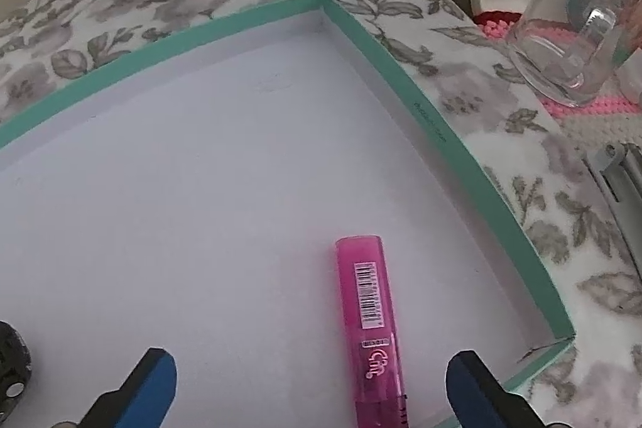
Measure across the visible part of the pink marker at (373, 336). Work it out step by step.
True span ≈ 1.8 cm
Endpoints: (347, 339), (395, 334)
Span in pixels = √((395 - 347)² + (339 - 334)²) = 48 px
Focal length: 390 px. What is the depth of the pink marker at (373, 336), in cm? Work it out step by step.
Depth = focal length · true span / span in pixels = 390 · 1.8 / 48 = 14.6 cm
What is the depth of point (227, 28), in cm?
19.9
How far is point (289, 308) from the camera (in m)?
0.16
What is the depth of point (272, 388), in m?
0.14
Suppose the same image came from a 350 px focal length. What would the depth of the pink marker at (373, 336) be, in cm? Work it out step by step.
Depth = focal length · true span / span in pixels = 350 · 1.8 / 48 = 13.1 cm
